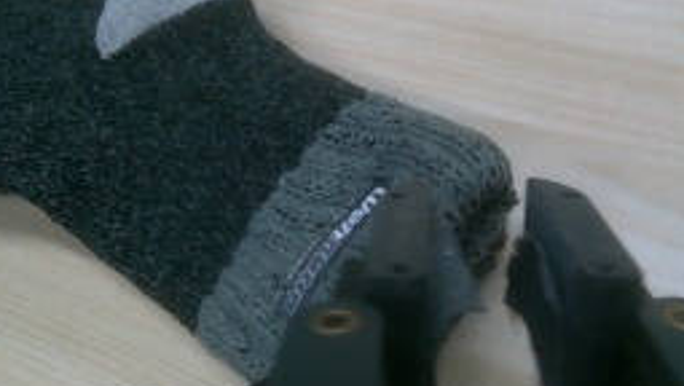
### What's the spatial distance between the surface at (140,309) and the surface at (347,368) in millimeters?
I get 151 millimetres.

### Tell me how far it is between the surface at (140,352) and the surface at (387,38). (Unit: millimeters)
The distance is about 133 millimetres.

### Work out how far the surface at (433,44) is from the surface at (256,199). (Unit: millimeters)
87 millimetres or so.

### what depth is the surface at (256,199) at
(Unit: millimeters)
Somewhere near 167 millimetres.

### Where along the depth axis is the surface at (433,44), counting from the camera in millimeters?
It's 204 millimetres away.

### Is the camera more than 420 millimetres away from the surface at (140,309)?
no

